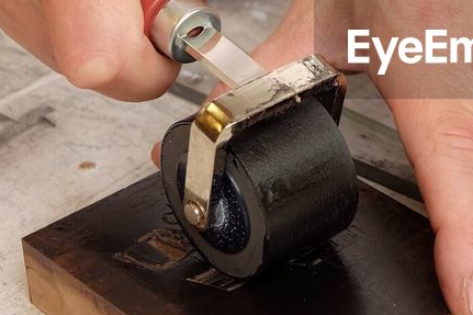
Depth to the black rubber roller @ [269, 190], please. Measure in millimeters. Around 631 millimeters.
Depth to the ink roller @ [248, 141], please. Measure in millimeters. Around 635 millimeters.
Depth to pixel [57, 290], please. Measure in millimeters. Around 662 millimeters.
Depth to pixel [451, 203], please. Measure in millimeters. Around 660 millimeters.
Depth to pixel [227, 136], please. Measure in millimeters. Around 626 millimeters.
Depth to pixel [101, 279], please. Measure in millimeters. Around 652 millimeters.
